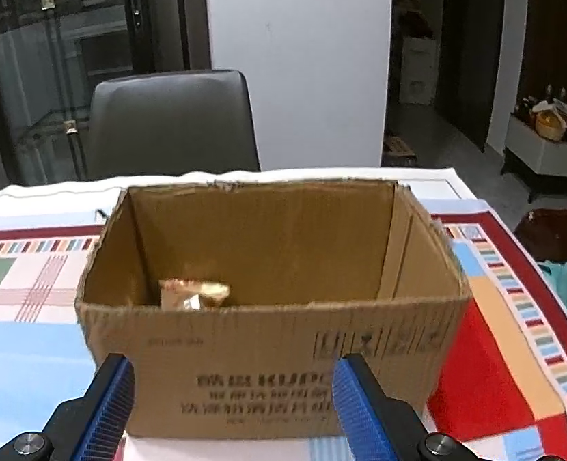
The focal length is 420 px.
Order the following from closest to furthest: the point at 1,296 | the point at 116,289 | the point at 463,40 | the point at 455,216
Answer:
the point at 116,289 → the point at 1,296 → the point at 455,216 → the point at 463,40

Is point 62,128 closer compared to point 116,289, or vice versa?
point 116,289

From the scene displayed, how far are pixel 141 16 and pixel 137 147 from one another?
666mm

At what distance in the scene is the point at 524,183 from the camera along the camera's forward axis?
2.31 metres

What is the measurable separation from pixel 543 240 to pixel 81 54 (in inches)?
60.69

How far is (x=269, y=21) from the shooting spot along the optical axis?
4.052ft

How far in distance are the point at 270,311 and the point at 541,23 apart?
2597 mm

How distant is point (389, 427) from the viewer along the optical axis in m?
0.09

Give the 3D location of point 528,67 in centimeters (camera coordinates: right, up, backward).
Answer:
(147.2, 96.3, -205.8)

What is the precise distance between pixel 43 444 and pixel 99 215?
1.875 ft

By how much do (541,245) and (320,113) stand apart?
912mm

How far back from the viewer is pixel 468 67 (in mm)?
2828

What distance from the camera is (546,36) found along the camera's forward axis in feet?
6.36

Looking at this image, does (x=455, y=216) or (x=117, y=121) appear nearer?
(x=455, y=216)

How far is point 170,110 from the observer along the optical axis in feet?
2.96

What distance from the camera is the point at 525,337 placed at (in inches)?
15.45

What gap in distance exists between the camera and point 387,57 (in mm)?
1326

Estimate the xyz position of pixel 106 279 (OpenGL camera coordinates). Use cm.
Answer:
(-12.1, -3.4, -27.1)

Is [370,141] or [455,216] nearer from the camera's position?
[455,216]

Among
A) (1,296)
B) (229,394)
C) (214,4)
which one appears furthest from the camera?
(214,4)

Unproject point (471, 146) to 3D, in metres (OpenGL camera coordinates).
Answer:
(1.353, 0.601, -2.764)

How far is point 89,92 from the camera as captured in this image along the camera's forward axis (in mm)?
1424

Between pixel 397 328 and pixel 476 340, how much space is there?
0.22 m
